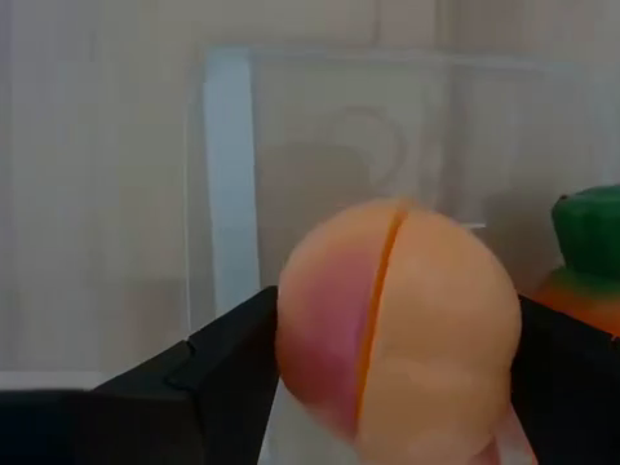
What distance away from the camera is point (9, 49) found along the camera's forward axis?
11.2 centimetres

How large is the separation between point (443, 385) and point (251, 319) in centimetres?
3.9

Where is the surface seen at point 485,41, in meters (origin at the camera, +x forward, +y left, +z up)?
(0.113, -0.049, 0.054)

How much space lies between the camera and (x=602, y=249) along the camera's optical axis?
86 millimetres

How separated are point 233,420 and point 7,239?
0.085 metres

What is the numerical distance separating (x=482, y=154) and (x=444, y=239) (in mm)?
51

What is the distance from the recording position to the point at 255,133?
0.115 meters

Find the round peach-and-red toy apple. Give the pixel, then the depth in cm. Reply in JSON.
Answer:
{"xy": [394, 322], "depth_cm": 7.3}

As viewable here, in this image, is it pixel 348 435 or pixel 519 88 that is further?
pixel 519 88

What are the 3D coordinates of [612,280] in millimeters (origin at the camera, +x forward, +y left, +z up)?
(85, -66, -11)

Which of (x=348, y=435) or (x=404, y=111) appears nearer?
(x=348, y=435)

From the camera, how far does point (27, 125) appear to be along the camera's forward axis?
0.374ft

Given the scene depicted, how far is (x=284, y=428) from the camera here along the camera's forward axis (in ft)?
0.406

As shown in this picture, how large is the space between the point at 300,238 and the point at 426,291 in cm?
5.1

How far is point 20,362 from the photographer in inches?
4.75

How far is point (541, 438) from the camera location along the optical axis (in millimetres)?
78

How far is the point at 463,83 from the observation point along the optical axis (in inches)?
4.49
